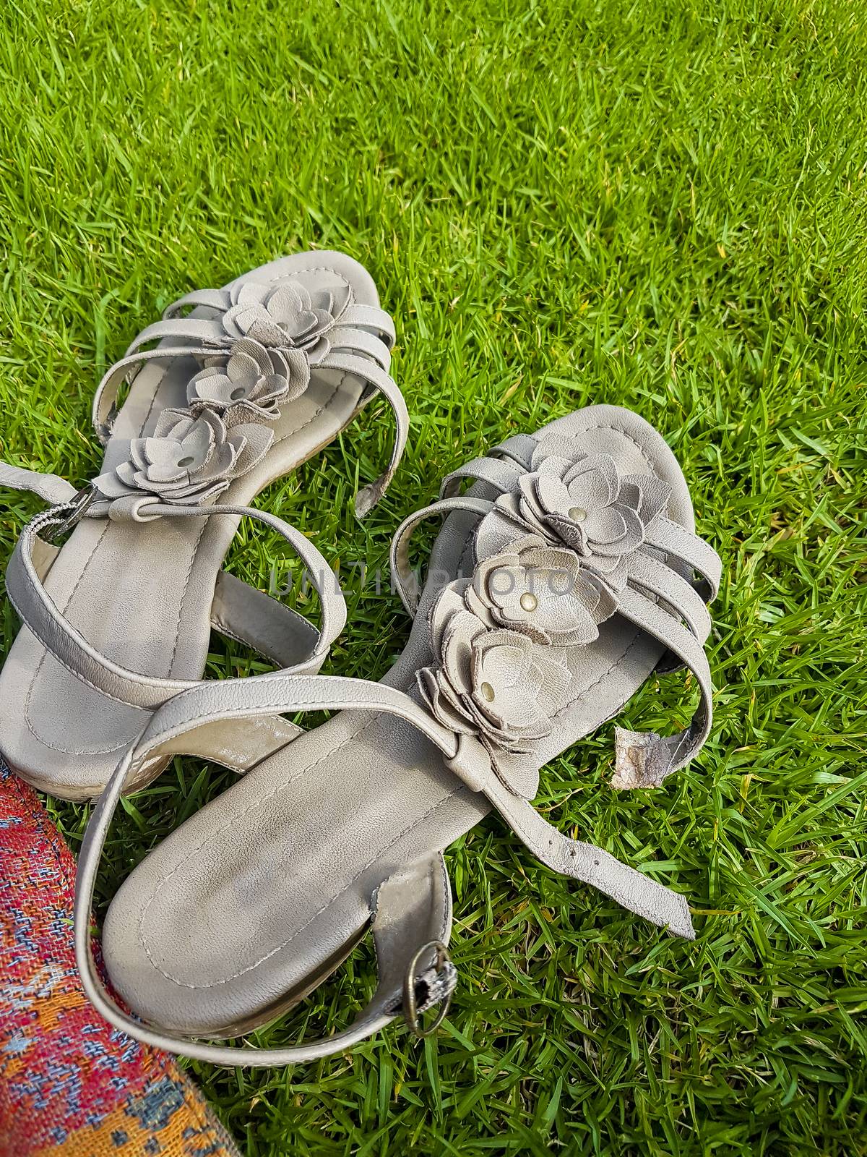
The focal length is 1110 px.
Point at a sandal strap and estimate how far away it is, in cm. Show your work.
Position in the image: (113, 671)
Opposite edges: (20, 613), (341, 593)
Size in pixels = sqrt((341 - 20)^2 + (613 - 593)^2) = 322 px
Actual size: about 9.5 cm
Depth = focal length * actual size / size in pixels = 1110 * 9.5 / 322 = 32.7 cm
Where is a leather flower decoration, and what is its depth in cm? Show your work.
Position in the image: (581, 507)
Opposite edges: (502, 495), (657, 516)
Size in pixels = sqrt((657 - 502)^2 + (516 - 495)^2) = 156 px
Actual size: about 5.3 cm
Depth = focal length * actual size / size in pixels = 1110 * 5.3 / 156 = 37.7 cm
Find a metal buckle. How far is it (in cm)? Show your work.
Position in the image: (412, 985)
Opposite edges: (417, 1035), (433, 941)
Size in pixels = sqrt((433 - 417)^2 + (1035 - 941)^2) = 95 px
Actual size: about 2.5 cm
Depth = focal length * actual size / size in pixels = 1110 * 2.5 / 95 = 29.2 cm
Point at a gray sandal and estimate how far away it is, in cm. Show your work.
Position in the image: (417, 749)
Opposite edges: (131, 1031), (686, 485)
Size in pixels = sqrt((686 - 131)^2 + (1031 - 485)^2) = 779 px
Actual size: about 24.5 cm
Depth = focal length * actual size / size in pixels = 1110 * 24.5 / 779 = 34.9 cm
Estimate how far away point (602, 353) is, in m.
0.475
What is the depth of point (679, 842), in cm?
37.9
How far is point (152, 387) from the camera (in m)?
0.439
